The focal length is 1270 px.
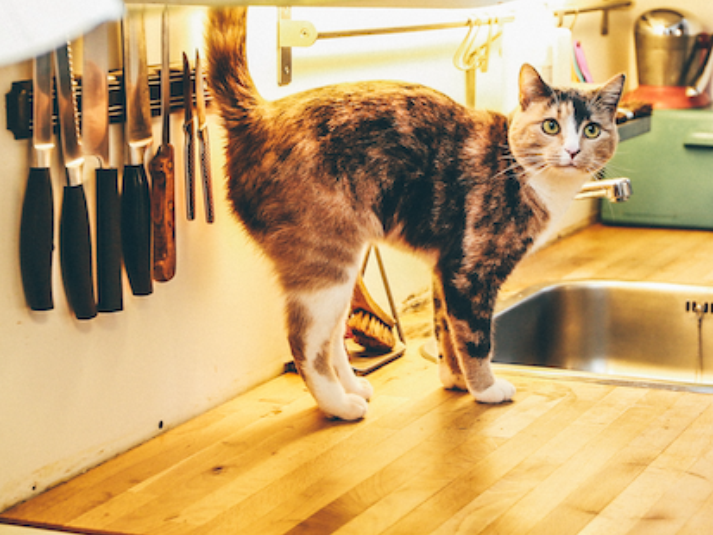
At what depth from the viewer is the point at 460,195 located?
5.21ft

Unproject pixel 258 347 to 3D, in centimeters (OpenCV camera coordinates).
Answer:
(-13, 11, 175)

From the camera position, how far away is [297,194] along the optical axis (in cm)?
147

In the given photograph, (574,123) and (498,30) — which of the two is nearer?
(574,123)

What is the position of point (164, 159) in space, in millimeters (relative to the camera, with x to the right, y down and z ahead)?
(-222, -125, 1485)

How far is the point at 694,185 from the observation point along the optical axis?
2675 millimetres

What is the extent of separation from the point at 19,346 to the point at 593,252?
1426 mm

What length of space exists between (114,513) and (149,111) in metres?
0.45

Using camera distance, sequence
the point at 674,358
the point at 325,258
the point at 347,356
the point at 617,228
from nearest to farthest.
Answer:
the point at 325,258, the point at 347,356, the point at 674,358, the point at 617,228

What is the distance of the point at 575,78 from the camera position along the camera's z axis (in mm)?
2486

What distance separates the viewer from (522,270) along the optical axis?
2.33 metres

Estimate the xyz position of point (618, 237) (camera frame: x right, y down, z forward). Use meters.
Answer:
(0.55, -0.06, 2.66)

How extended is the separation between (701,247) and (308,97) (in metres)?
1.27

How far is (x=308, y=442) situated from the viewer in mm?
1511

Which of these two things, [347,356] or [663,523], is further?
[347,356]

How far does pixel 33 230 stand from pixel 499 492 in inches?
21.7

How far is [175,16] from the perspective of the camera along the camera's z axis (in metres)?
1.50

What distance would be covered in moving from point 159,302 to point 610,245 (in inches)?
49.9

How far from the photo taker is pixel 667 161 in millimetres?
2694

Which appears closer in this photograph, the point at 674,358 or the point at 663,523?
the point at 663,523

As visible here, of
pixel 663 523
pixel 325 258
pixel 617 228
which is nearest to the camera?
pixel 663 523

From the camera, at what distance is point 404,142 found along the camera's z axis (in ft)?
5.04

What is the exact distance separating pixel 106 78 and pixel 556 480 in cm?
65
